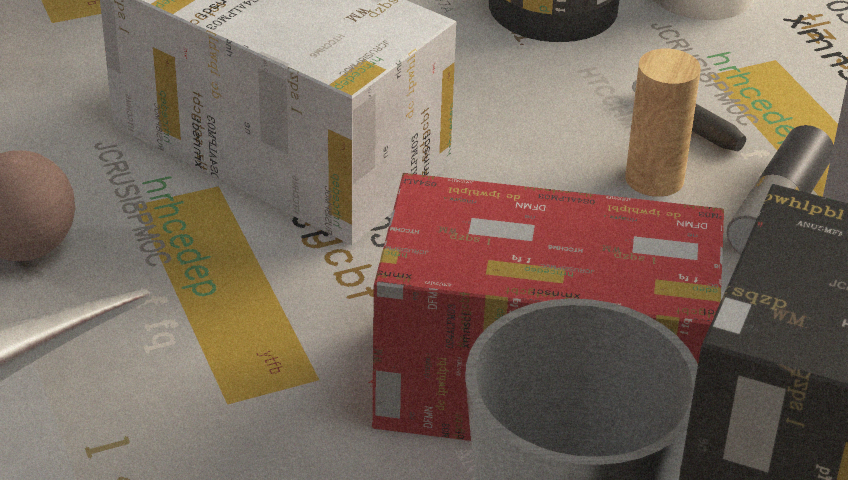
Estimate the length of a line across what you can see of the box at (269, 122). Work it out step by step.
Real size ≈ 14.6 cm
Edge pixels: (113, 122), (451, 122)
Size in the image = 451 - 113 = 338 px
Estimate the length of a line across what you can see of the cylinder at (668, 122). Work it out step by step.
Real size ≈ 2.4 cm
Edge pixels: (632, 118), (691, 126)
Size in the image = sqrt((691 - 632)^2 + (126 - 118)^2) = 60 px
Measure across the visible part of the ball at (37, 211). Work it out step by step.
Real size ≈ 4.0 cm
Edge pixels: (37, 153), (37, 257)
Size in the image = 257 - 153 = 104 px
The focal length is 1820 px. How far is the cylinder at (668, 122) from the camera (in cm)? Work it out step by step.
Distance = focal length * real size / size in the image = 1820 * 2.4 / 60 = 72.8 cm
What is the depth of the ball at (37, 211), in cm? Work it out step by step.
Distance = focal length * real size / size in the image = 1820 * 4.0 / 104 = 70.0 cm
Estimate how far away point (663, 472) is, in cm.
52.0
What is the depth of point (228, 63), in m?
0.71
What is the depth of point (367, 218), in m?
0.72
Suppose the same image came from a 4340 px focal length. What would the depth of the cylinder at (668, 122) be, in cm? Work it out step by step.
Distance = focal length * real size / size in the image = 4340 * 2.4 / 60 = 173.6 cm
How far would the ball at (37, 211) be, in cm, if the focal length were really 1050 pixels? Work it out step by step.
Distance = focal length * real size / size in the image = 1050 * 4.0 / 104 = 40.4 cm
